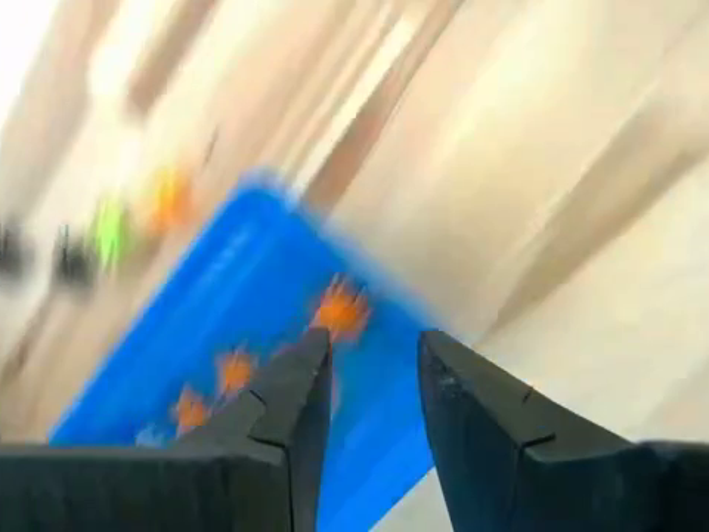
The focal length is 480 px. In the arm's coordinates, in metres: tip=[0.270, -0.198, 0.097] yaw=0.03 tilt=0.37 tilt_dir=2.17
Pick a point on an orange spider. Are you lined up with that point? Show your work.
Orange spider: pixel (343, 311)
Going straight down, the gripper lands at: (407, 305)
Offset right in the image ≈ -0.029 m
Offset up in the image ≈ -0.003 m
Image right, in the arm's axes = (cos(yaw), sin(yaw)) = (cos(0.03), sin(0.03)) = (1.000, 0.030)
Image up, in the arm's axes = (-sin(yaw), cos(yaw)) = (-0.030, 1.000)
Move = offset right × image right + offset up × image up = -0.029 × (1.000, 0.030) + (-0.003) × (-0.030, 1.000) = (-0.029, -0.004) m
Target = tip + move = (0.270, -0.198) + (-0.029, -0.004) = (0.241, -0.202) m
Length of the move = √((-0.029)² + (-0.004)²) = 0.029 m
Lined up (within 0.02 m)? 0.029 ≥ 0.02, so no
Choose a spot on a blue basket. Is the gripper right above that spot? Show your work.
Blue basket: pixel (238, 296)
Going straight down, the gripper lands at: (407, 305)
Offset right in the image ≈ -0.078 m
Offset up in the image ≈ 0.003 m
Image right, in the arm's axes = (cos(yaw), sin(yaw)) = (cos(0.03), sin(0.03)) = (1.000, 0.030)
Image up, in the arm's axes = (-sin(yaw), cos(yaw)) = (-0.030, 1.000)
Move = offset right × image right + offset up × image up = -0.078 × (1.000, 0.030) + 0.003 × (-0.030, 1.000) = (-0.078, 0.001) m
Target = tip + move = (0.270, -0.198) + (-0.078, 0.001) = (0.192, -0.197) m
Length of the move = √((-0.078)² + 0.001²) = 0.078 m
Lined up (within 0.02 m)? 0.078 ≥ 0.02, so no
